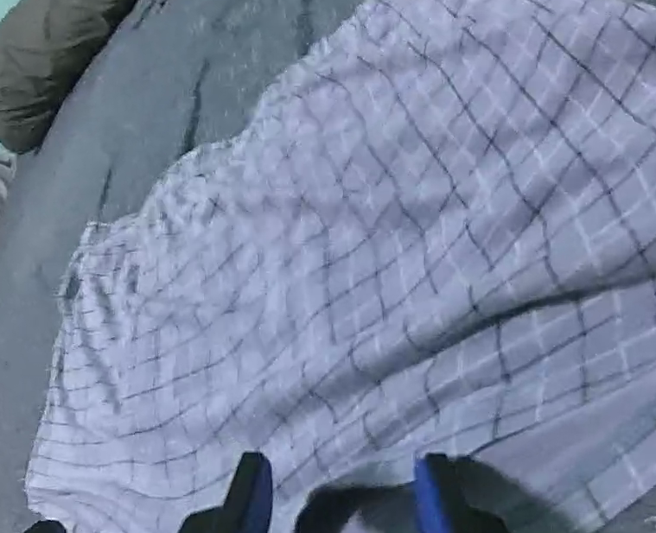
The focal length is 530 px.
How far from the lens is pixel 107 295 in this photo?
0.347m

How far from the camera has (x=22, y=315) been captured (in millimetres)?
574

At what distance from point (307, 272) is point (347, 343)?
0.130 ft

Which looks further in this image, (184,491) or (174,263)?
(174,263)

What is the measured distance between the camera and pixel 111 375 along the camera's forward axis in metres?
0.301

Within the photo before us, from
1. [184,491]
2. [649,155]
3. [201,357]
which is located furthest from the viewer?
[201,357]

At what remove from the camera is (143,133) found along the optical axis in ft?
1.480

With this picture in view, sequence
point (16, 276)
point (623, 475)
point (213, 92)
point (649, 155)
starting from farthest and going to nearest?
1. point (16, 276)
2. point (213, 92)
3. point (649, 155)
4. point (623, 475)

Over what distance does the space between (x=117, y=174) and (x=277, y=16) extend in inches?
8.33

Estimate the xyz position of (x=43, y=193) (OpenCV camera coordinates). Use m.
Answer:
(-0.457, -0.131, 0.779)

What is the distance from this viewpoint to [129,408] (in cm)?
26.6

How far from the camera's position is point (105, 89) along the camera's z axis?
70.5 centimetres

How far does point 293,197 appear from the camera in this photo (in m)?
0.221

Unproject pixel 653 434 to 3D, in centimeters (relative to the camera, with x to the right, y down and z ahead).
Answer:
(7.0, 3.4, 9.5)

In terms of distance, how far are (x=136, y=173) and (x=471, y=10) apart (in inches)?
12.40

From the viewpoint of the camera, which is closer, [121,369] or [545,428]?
[545,428]

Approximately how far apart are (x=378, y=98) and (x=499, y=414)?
133 mm

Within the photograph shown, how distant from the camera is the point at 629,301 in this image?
0.363ft

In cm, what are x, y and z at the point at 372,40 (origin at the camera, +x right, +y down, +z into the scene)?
(1.8, -10.0, 22.1)

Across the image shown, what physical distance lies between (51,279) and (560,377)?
526mm

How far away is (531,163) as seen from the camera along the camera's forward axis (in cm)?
14.5

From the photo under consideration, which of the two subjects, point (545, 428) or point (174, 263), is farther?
point (174, 263)

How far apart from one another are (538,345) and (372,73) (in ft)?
0.452
